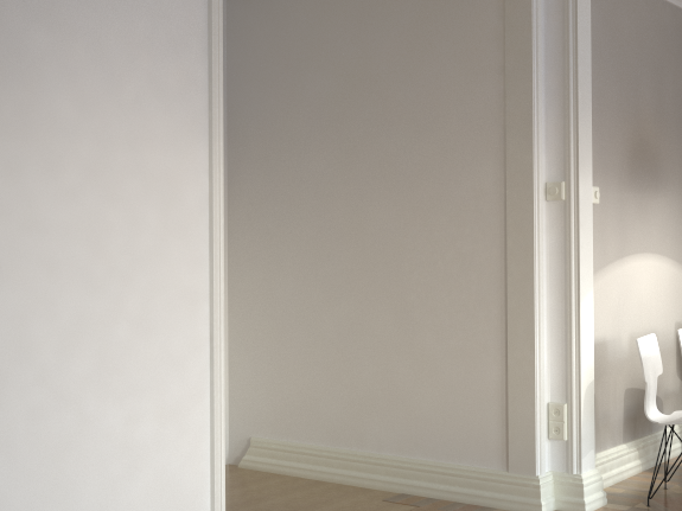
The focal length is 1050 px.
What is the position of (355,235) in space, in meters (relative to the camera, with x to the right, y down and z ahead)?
(0.08, -0.11, 5.48)

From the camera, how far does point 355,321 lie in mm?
5485

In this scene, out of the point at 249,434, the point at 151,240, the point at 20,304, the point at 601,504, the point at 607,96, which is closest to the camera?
the point at 20,304

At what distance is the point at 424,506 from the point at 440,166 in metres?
1.64

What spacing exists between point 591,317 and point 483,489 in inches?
37.9

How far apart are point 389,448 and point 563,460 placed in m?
0.92

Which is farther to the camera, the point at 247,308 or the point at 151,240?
the point at 247,308

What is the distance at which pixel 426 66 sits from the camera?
519cm

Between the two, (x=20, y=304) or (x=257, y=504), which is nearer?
(x=20, y=304)

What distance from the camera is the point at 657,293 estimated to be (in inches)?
235

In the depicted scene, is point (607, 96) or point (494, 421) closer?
point (494, 421)

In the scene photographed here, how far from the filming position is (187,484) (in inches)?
123

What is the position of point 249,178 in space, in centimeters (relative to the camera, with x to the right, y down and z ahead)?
(-51, -43, 595)

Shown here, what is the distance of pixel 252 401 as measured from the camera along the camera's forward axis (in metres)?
5.95

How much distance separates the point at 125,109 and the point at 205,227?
17.5 inches

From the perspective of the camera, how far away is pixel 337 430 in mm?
5569

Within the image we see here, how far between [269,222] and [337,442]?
1.26 m

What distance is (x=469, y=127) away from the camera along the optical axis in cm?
504

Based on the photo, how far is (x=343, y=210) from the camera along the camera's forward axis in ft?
18.1

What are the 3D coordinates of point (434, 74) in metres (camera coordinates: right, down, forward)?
(0.46, -0.90, 5.16)

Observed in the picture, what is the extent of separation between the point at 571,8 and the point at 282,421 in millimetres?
2666

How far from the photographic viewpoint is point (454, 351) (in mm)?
5105

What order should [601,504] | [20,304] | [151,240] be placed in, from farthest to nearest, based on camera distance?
[601,504] > [151,240] > [20,304]
